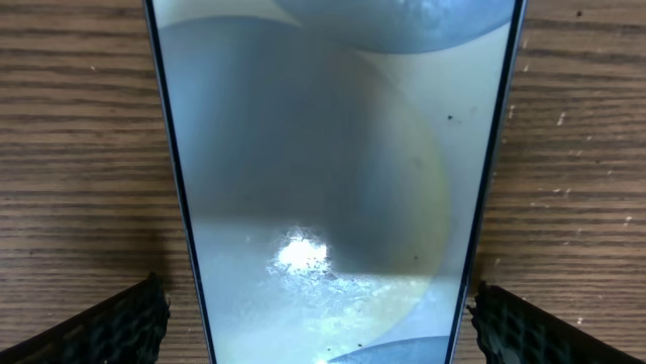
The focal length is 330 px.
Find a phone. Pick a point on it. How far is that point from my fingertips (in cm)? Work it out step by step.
Where the fingertips would meet: pixel (320, 299), depth ≈ 9.5 cm
Phone: pixel (333, 97), depth ≈ 7.9 cm
Forward = object depth − fingertip depth = 7.9 − 9.5 = -1.6 cm
Right of the fingertips ≈ 0.3 cm
Down from the fingertips ≈ -5.4 cm
Total distance = √(forward² + right² + down²) = √((-1.6)² + 0.3² + (-5.4)²) = 5.6 cm
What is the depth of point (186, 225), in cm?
9.3
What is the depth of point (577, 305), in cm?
10.3
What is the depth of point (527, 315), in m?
0.07
